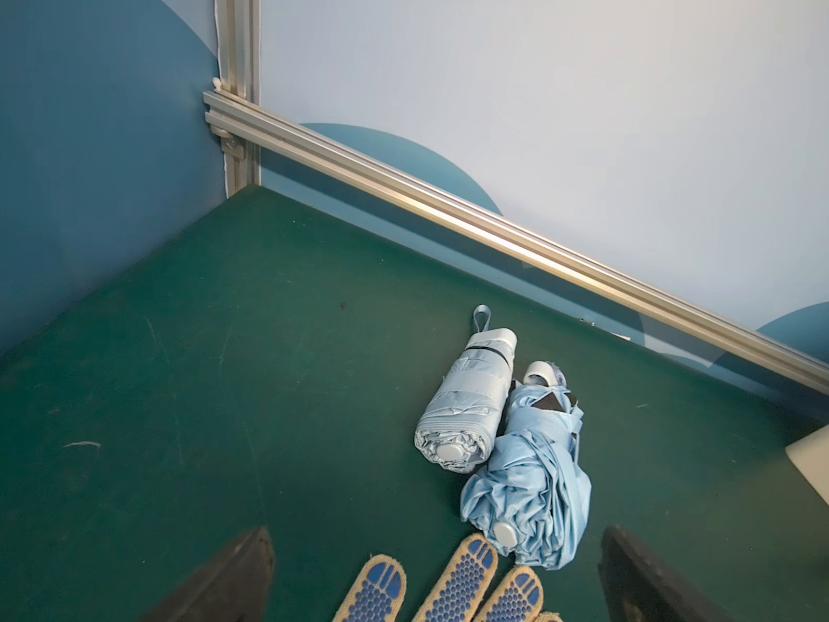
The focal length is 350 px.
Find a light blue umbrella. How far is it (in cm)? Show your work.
Pixel: (526, 497)
Edges: (495, 444), (590, 492)
Size in pixels = sqrt((590 - 495)^2 + (492 - 444)^2) = 106 px
Physical size: about 7.4 cm
Distance = focal length * physical size / size in pixels = 350 * 7.4 / 106 = 24.4 cm
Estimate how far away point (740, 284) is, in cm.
49.7
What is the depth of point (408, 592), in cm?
22.2
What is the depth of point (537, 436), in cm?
26.5
